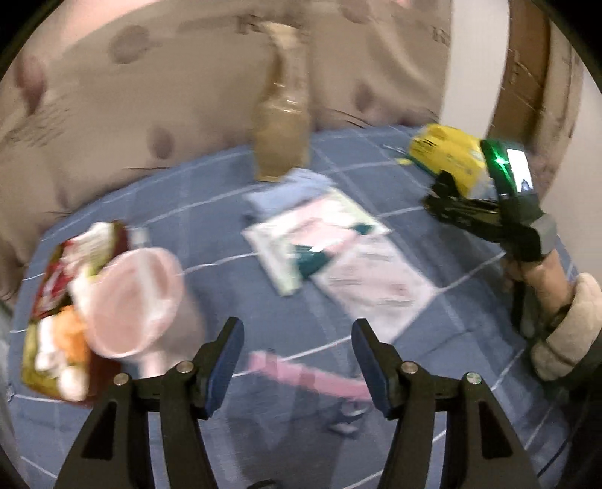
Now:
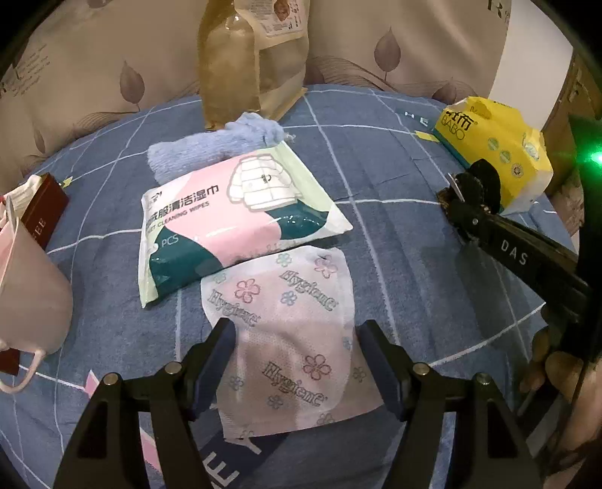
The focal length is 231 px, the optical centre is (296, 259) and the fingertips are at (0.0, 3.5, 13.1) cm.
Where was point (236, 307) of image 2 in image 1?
[347, 280]
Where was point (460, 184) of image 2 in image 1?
[434, 190]
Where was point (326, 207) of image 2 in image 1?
[372, 221]
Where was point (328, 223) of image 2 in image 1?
[377, 230]
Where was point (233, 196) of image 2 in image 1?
[327, 222]
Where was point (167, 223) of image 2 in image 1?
[293, 241]
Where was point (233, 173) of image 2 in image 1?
[321, 209]
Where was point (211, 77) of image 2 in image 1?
[266, 143]
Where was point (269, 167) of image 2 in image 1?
[342, 204]
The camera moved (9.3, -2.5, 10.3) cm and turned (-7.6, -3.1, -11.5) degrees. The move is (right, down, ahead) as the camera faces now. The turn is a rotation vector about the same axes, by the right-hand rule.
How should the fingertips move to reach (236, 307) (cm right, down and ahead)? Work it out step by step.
Match in image 1: (347, 280)
Lens distortion: small
With the camera's turn undone = (347, 280) rotated by (7.6, 3.1, 11.5) degrees = (358, 261)
Shift in x = 358 − 236 = 122 px
Pixels from centre = 358 − 296 = 62 px
Depth = (focal length × move right − pixels from centre × move ahead) ÷ shift = (231 × 9.3 − 62 × 10.3) ÷ 122 = (2148.3 − 638.6) ÷ 122 = 1509.7 ÷ 122 = 12.4 cm
Right of the camera ≈ -3.4 cm
Down from the camera ≈ 2.7 cm
From the fingertips = (right, down, depth) − fingertips = (-3.4, 2.7, 12.4) − (0.0, 3.5, 13.1) = (-3.4, -0.8, -0.7) cm
Would the fingertips close on that exact spot? maybe
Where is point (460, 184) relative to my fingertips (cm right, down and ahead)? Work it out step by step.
Match in image 1: (434, 190)
Lens distortion: too large to triangulate
Depth by eye ≈ 15.5 cm
Right of the camera ≈ 14.1 cm
Down from the camera ≈ -6.4 cm
From the fingertips = (right, down, depth) − fingertips = (14.1, -6.4, 15.5) − (0.0, 3.5, 13.1) = (14.1, -9.9, 2.4) cm
Would the fingertips close on that exact spot? no
